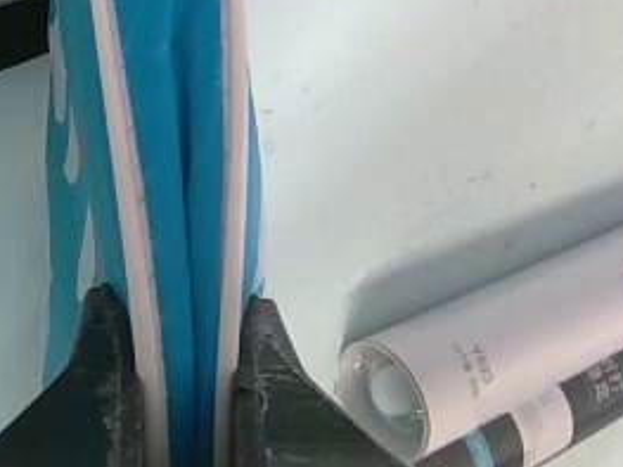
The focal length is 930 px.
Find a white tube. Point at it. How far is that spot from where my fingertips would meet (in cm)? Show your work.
Where the fingertips would meet: pixel (197, 319), depth ≈ 14.9 cm
White tube: pixel (425, 380), depth ≈ 44.4 cm
Ahead = object depth - fingertip depth = 44.4 - 14.9 = 29.5 cm
Right of the fingertips ≈ 10.5 cm
Down from the fingertips ≈ 6.4 cm
Distance = √(ahead² + right² + down²) = √(29.5² + 10.5² + 6.4²) = 32.0 cm
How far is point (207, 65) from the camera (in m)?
0.127
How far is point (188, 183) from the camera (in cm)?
12.3
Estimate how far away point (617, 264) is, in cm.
52.8
